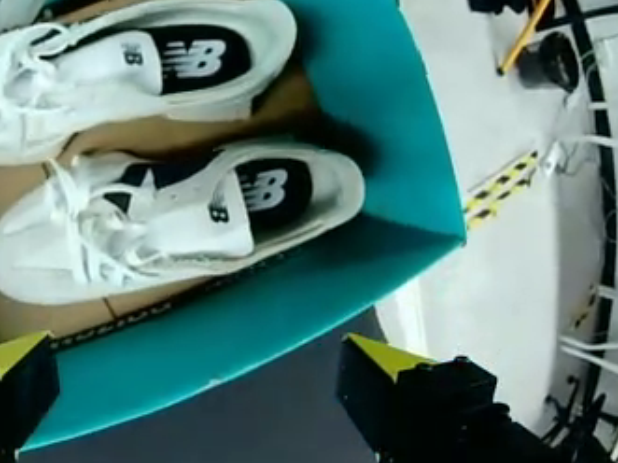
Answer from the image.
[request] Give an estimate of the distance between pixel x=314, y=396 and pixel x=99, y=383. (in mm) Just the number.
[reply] 268
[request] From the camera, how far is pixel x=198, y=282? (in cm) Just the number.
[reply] 33.8
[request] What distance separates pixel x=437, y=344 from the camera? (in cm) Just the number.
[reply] 165.5
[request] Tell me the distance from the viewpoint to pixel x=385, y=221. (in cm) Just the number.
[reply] 34.8
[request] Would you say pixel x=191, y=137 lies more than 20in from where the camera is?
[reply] no
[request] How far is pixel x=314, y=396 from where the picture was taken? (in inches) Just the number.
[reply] 17.0
